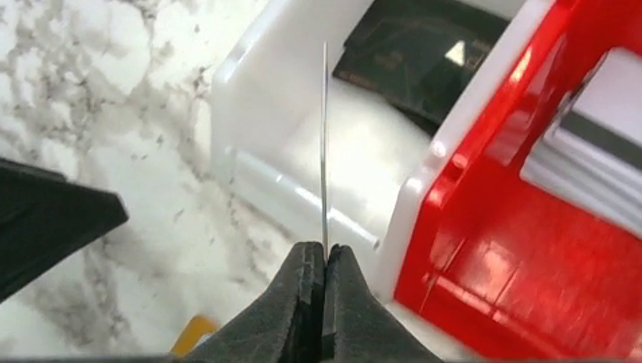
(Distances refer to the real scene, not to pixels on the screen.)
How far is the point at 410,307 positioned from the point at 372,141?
10.5 cm

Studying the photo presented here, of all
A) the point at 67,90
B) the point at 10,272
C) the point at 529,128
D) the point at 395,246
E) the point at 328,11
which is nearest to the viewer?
the point at 10,272

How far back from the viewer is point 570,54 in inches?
10.38

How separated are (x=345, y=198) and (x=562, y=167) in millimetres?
116

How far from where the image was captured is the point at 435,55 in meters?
0.321

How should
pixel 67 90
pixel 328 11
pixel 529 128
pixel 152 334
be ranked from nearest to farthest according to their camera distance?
pixel 529 128 → pixel 328 11 → pixel 152 334 → pixel 67 90

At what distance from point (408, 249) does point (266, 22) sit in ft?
0.423

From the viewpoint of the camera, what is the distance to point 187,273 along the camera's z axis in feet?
1.130

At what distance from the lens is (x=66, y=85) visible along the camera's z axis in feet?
1.374

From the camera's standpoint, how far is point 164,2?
0.416 m

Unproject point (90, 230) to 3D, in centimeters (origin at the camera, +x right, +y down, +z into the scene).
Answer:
(-9.1, 1.9, 23.4)

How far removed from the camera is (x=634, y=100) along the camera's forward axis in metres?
0.275

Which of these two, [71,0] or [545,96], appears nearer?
[545,96]

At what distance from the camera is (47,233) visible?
224 mm

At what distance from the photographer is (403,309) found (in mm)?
297

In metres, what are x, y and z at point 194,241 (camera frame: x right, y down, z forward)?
(-0.075, 0.035, 0.350)

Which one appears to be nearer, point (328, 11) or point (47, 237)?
point (47, 237)

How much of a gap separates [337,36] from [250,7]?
3.44 inches

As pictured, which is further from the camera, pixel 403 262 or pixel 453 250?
pixel 453 250

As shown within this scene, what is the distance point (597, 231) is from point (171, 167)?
0.818ft

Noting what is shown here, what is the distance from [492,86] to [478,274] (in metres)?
0.101

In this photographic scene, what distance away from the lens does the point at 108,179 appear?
38.3 cm

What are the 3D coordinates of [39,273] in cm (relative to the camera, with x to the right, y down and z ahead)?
(-10.4, 3.4, 22.0)
